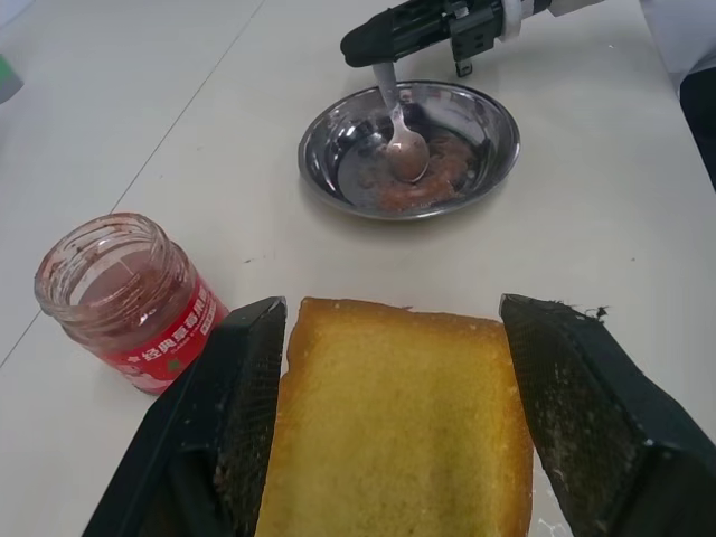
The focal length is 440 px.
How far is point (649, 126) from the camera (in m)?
0.28
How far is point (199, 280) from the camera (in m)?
0.20
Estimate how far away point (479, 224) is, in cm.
25.6
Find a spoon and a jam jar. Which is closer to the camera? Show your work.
Spoon: pixel (406, 151), depth: about 29.3 cm
Jam jar: pixel (123, 290), depth: about 16.4 cm
Depths: 16.4 < 29.3
Answer: jam jar
